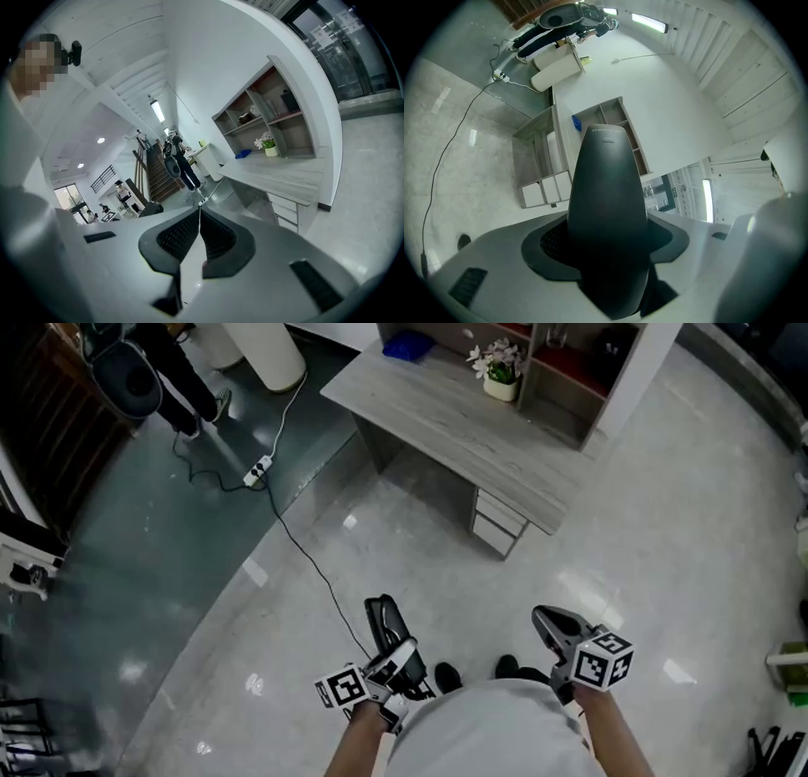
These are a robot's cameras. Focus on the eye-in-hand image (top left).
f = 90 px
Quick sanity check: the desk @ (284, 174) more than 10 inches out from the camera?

yes

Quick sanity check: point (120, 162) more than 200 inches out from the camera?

no

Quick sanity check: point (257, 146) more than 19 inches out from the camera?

yes

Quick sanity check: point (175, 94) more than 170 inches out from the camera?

no

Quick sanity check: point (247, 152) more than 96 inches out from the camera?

no

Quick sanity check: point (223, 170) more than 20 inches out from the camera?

yes

